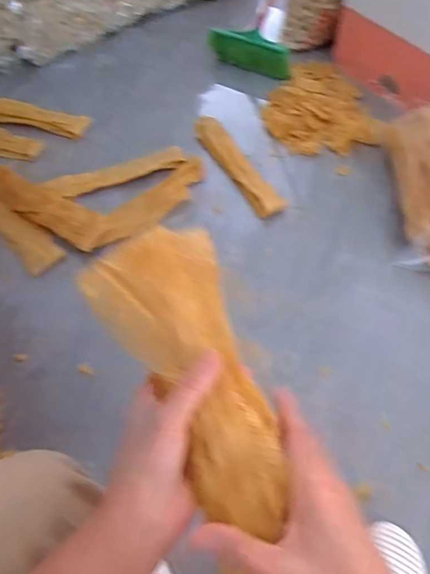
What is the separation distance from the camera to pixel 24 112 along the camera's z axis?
1.076 metres

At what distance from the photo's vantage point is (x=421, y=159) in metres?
0.913

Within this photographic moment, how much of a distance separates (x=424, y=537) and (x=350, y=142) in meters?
0.869

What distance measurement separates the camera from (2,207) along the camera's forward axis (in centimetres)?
100.6

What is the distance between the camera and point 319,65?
129.1 cm

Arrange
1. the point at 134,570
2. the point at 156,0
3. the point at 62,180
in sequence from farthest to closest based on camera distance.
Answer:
the point at 156,0 → the point at 62,180 → the point at 134,570

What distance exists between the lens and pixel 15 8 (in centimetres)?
112.2

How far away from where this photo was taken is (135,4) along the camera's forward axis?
1321mm

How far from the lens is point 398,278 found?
0.898 metres

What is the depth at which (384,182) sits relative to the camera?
1.034m

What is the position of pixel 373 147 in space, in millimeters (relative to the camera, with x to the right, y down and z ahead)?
(409, -360, 1088)

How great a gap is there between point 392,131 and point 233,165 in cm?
39.0

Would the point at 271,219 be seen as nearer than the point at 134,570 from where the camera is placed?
No

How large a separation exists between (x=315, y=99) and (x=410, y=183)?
0.388 m

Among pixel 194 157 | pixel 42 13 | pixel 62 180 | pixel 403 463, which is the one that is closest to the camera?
pixel 403 463

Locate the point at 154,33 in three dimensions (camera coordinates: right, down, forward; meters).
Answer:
(-0.198, -0.830, 1.375)

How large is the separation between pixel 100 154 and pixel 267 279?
0.654m

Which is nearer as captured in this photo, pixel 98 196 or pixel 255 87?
pixel 98 196

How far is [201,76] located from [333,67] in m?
0.448

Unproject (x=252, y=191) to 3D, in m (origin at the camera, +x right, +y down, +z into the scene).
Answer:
(0.086, -0.223, 0.995)

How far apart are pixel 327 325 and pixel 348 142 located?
52.9 cm

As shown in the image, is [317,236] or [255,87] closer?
[317,236]

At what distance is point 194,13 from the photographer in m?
1.434
